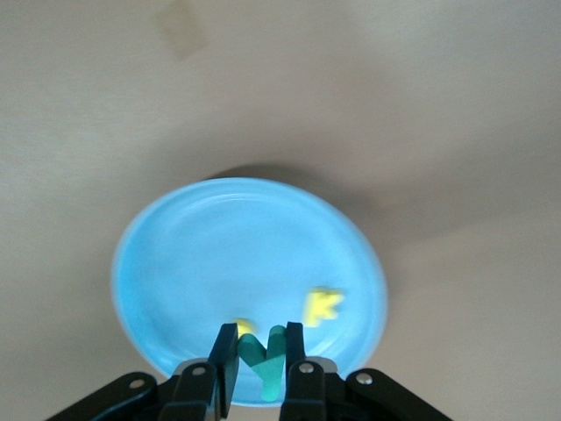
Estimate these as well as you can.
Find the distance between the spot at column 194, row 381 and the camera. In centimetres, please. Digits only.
11.1
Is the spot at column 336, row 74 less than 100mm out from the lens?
No
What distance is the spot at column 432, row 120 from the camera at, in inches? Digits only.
8.5
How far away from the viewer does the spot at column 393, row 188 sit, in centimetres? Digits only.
23.4
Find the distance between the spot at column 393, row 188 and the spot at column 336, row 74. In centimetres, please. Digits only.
8.4
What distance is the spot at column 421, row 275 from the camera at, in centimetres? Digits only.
25.7
